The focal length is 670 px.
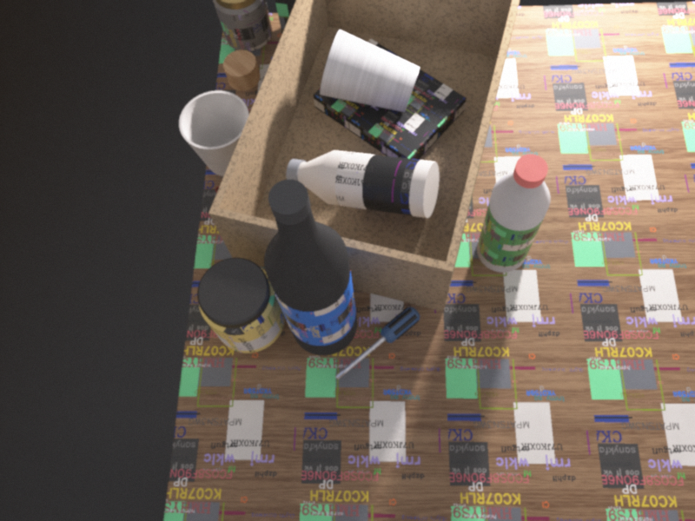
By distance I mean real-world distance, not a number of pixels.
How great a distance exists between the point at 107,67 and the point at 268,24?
4.242ft

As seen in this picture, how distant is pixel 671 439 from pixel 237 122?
61.7 centimetres

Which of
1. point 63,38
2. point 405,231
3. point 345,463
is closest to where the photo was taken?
point 345,463

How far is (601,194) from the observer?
0.822 m

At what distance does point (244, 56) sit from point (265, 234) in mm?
312

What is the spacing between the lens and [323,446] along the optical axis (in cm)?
72.1

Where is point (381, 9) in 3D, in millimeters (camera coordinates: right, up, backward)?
(45, 332, -890)

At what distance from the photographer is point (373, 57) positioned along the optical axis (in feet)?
2.614

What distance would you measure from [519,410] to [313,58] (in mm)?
529

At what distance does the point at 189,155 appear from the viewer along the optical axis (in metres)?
1.887

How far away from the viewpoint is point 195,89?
6.490 ft

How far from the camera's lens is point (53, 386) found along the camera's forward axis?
5.384ft

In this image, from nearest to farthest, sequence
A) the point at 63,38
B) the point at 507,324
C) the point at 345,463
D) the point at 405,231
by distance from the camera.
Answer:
the point at 345,463, the point at 507,324, the point at 405,231, the point at 63,38

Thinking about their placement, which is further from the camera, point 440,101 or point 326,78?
point 440,101

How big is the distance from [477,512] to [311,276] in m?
0.313

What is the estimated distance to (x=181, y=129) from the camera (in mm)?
796

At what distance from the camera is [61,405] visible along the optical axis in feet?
5.318

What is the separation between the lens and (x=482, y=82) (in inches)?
35.27

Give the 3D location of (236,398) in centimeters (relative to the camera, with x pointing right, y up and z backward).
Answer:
(-12.3, -15.3, -74.8)

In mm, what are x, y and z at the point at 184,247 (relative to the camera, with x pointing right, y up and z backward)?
(-429, 33, -1772)

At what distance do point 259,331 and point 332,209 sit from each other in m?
0.198

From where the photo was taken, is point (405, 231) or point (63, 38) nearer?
point (405, 231)

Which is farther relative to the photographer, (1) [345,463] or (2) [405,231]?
(2) [405,231]
